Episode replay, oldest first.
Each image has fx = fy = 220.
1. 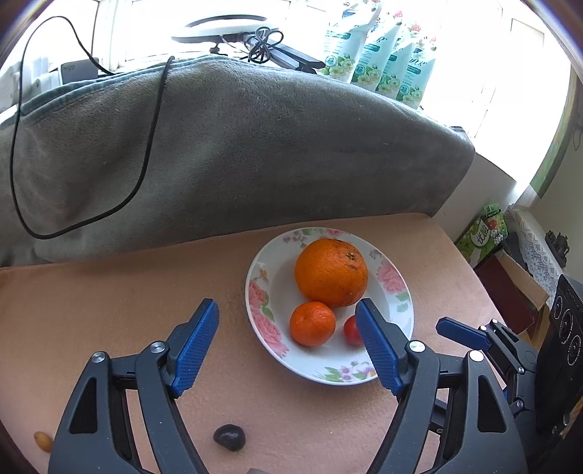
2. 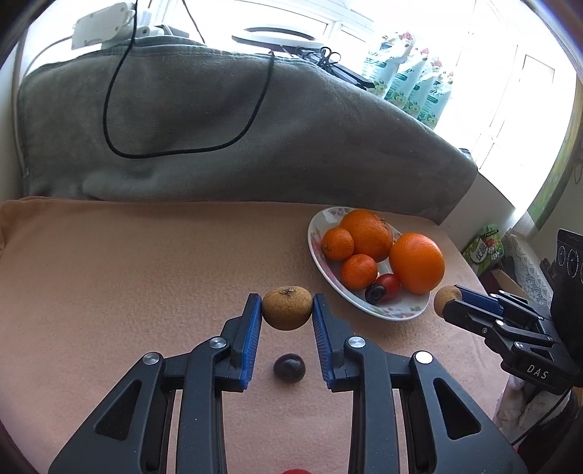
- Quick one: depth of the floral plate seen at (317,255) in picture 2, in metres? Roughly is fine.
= 0.23
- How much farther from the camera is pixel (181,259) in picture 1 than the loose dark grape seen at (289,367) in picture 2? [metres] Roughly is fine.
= 0.08
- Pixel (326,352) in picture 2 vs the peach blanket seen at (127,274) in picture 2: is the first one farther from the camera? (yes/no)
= No.
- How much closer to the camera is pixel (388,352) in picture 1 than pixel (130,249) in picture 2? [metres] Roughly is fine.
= 0.12
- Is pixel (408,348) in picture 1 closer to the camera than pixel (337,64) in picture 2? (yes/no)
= Yes.
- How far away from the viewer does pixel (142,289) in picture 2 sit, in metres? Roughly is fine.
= 0.17
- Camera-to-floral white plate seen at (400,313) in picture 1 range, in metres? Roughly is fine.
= 0.21
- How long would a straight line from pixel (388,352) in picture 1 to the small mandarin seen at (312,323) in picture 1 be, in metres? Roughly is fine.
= 0.11
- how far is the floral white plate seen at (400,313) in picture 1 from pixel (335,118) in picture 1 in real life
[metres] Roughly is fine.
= 0.21
